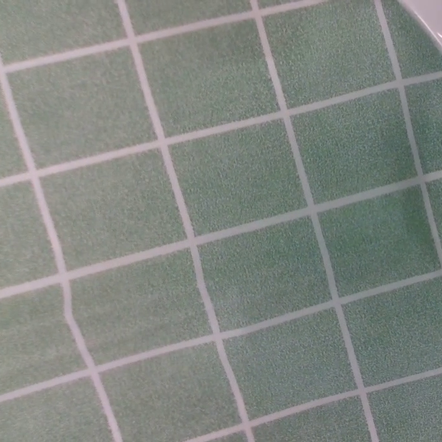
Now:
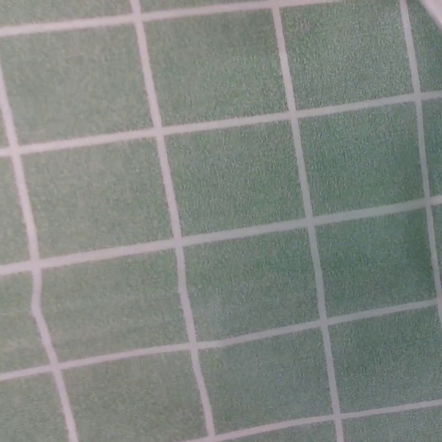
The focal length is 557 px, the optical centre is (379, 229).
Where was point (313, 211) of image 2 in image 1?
[314, 200]
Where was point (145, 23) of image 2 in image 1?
[140, 45]
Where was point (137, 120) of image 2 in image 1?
[142, 134]
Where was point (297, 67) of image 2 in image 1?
[284, 67]
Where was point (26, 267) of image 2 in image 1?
[55, 280]
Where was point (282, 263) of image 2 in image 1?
[291, 251]
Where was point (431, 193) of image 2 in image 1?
[423, 171]
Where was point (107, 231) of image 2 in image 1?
[126, 239]
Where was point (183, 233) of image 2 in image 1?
[196, 234]
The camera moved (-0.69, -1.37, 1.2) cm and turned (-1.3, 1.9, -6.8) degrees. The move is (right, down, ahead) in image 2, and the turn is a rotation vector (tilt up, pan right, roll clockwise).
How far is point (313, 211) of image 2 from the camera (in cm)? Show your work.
Match in image 1: (314, 200)
Lens distortion: small
Corrected for the turn = (314, 200) rotated by (1.3, -1.9, 6.8) degrees = (300, 179)
Shift in y = 179 − 211 = -32 px
Pixels from centre = 179 − 229 = -50 px
Depth = (focal length × move down − pixels from centre × move ahead) / shift = (557 × (-1.37) − (-50) × 1.2) / (-32) = (-763.09 − (-60)) / (-32) = -703.09 / (-32) = 22.0 cm
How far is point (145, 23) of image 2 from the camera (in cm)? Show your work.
Match in image 1: (140, 45)
Lens distortion: small
Corrected for the turn = (140, 45) rotated by (1.3, -1.9, 6.8) degrees = (141, -1)
Shift in y = -1 − 23 = -24 px
Pixels from centre = -1 − 229 = -230 px
Depth = (focal length × move down − pixels from centre × move ahead) / shift = (557 × (-1.37) − (-230) × 1.2) / (-24) = (-763.09 − (-276)) / (-24) = -487.09 / (-24) = 20.3 cm
